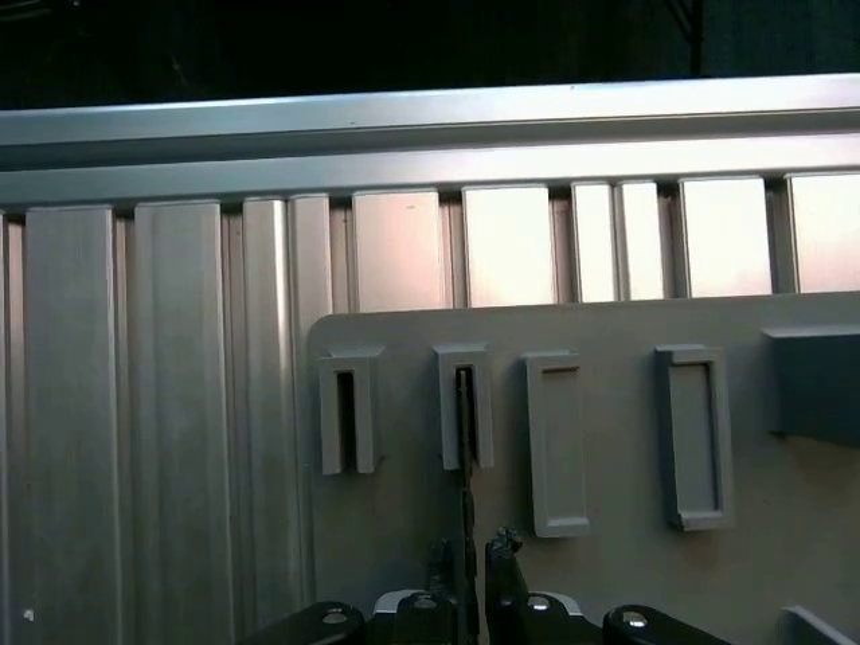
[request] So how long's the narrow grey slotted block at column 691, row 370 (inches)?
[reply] 2.3 inches
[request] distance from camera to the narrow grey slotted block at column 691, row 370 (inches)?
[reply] 6.9 inches
